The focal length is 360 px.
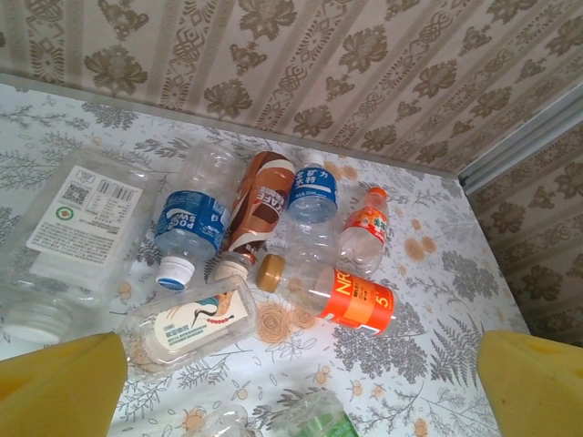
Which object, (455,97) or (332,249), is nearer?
(332,249)

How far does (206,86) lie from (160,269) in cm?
27.0

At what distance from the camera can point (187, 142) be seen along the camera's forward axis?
45.3 cm

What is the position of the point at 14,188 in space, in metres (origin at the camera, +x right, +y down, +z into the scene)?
(-0.262, -0.028, 0.328)

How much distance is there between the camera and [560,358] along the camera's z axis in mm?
73

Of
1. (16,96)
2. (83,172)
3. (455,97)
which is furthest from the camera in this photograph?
(455,97)

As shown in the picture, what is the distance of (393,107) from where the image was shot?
57.2 cm

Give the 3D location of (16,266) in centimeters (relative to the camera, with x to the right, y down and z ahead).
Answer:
(-20.3, 3.5, 25.7)

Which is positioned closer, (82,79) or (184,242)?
(184,242)

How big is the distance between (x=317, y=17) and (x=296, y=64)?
6.5 centimetres

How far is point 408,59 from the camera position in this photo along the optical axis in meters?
0.493

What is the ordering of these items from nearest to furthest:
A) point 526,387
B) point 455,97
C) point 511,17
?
point 526,387
point 511,17
point 455,97

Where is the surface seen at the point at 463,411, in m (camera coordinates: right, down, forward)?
(0.215, 0.245, 0.447)

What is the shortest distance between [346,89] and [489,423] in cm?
49.4

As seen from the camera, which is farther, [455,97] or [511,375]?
[455,97]

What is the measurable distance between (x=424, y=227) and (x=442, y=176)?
0.192 m

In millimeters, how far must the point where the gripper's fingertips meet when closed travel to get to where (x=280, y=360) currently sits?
297

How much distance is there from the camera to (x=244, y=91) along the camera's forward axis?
0.490 metres

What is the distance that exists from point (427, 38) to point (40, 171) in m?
0.486

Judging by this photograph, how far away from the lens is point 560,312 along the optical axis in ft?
2.056

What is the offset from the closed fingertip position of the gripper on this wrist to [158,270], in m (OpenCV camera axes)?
(-0.125, 0.013, 0.227)

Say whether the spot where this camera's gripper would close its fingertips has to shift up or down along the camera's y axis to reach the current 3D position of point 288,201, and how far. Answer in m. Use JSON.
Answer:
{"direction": "up", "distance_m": 0.056}

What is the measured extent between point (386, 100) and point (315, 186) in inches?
8.85

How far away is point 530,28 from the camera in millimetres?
483

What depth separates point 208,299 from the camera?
0.992 feet

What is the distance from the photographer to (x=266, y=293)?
1.311ft

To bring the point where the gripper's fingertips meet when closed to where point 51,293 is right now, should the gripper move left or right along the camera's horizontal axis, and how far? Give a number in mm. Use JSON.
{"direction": "left", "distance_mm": 182}
